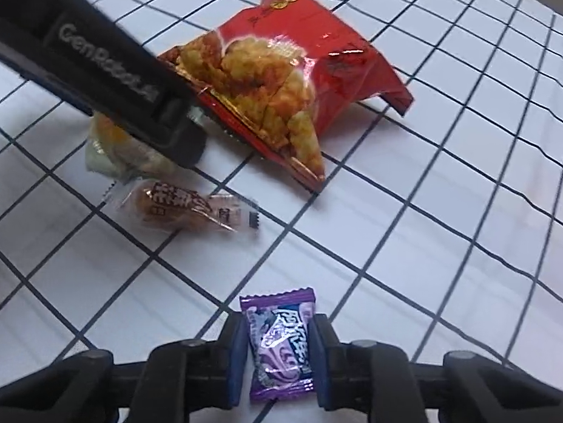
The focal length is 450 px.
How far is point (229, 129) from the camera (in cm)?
21.8
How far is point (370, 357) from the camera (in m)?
0.093
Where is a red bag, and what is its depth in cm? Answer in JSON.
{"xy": [283, 66], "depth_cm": 18.2}
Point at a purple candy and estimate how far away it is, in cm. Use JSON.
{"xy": [279, 318], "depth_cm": 14.5}
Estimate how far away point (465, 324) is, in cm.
18.4
